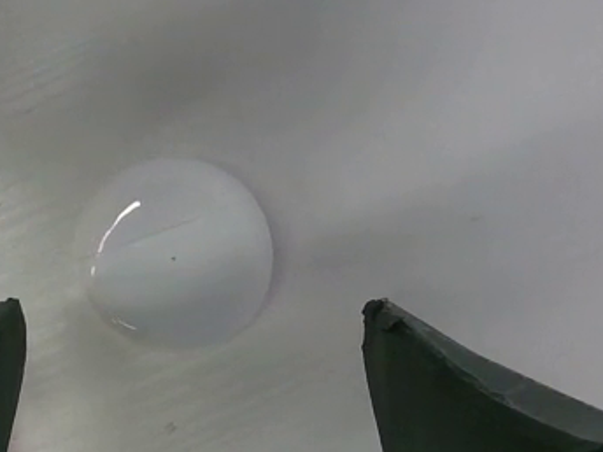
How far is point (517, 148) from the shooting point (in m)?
0.20

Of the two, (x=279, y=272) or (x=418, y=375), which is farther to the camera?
(x=279, y=272)

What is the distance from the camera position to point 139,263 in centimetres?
17.6

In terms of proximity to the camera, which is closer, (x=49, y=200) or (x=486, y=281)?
(x=49, y=200)

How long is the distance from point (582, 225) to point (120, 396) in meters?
0.13

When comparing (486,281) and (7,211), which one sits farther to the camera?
(486,281)

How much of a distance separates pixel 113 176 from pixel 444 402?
0.11m

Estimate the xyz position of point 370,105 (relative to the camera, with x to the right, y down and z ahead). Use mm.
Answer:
(18, -32, 187)

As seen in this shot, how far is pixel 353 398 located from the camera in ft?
0.62

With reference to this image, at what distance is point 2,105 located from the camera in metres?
0.17

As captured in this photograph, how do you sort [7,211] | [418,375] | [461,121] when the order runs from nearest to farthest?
[418,375] < [7,211] < [461,121]

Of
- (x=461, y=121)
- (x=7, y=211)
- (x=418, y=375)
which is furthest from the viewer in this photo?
(x=461, y=121)

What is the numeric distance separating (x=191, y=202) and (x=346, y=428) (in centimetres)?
7.4

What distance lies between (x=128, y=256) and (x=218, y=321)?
0.03m

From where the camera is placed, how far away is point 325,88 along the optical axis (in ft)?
0.61

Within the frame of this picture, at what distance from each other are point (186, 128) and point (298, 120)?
3.0 cm

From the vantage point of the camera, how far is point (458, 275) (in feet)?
0.63

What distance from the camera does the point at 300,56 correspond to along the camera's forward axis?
0.18m

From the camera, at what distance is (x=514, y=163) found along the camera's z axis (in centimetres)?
19.5

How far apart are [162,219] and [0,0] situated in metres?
0.07

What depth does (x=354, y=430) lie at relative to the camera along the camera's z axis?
0.19 meters

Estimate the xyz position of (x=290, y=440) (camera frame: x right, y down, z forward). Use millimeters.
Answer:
(-3, 58, 185)

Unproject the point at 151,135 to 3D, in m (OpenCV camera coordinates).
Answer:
(-0.039, -0.024, 0.176)
